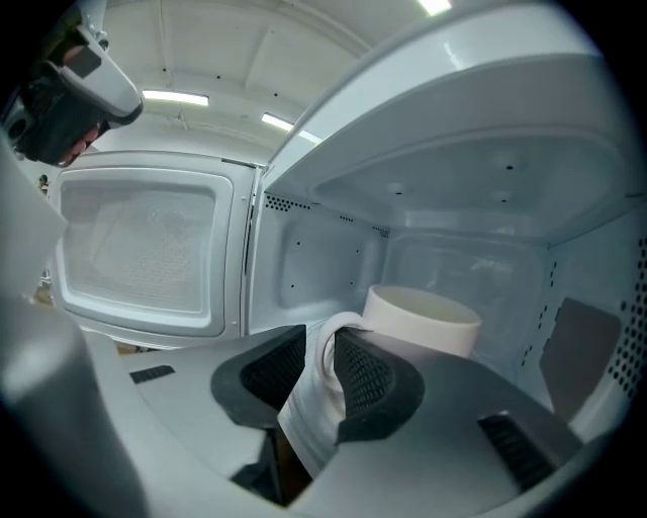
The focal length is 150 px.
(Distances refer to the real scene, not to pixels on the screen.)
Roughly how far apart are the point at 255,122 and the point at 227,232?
4031 mm

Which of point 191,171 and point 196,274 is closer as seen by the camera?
point 191,171

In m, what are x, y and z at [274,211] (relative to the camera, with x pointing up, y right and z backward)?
(0.051, -0.056, -0.171)

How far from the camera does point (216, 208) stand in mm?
145

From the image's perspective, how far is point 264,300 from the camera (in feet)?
0.61

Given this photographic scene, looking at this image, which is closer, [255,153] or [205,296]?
[205,296]

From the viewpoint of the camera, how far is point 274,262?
0.618ft

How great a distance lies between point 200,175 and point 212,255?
0.09 meters

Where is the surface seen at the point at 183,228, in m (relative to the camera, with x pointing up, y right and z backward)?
(0.031, -0.157, -0.137)

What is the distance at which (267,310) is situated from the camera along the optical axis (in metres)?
0.19

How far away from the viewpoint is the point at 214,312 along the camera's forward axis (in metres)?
0.16

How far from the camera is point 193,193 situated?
13.0 centimetres

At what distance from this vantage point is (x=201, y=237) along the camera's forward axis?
0.15m

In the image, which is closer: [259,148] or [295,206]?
[295,206]

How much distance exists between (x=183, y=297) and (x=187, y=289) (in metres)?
0.01

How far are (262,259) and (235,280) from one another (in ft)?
0.14

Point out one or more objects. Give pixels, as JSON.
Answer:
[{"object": "white cup", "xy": [419, 318]}, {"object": "microwave", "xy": [456, 152]}]

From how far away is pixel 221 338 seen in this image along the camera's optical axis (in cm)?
16.5
